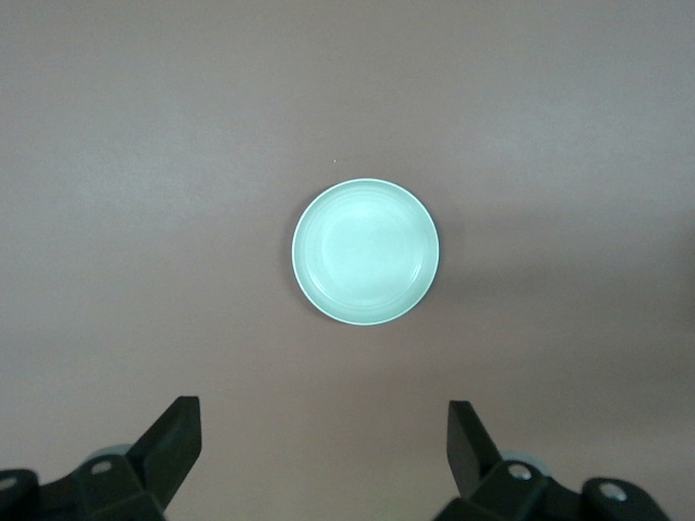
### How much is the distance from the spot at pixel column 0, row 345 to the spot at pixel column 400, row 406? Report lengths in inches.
Approx. 21.0 in

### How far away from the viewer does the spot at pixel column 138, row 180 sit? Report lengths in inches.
Approx. 20.5 in

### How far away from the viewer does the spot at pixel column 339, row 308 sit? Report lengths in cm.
Approx. 53.8 cm

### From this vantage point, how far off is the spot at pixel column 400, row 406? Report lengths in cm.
Approx. 56.5 cm

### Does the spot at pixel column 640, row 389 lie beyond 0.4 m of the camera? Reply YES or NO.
YES

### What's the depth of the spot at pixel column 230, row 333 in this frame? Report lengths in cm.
Approx. 55.2 cm

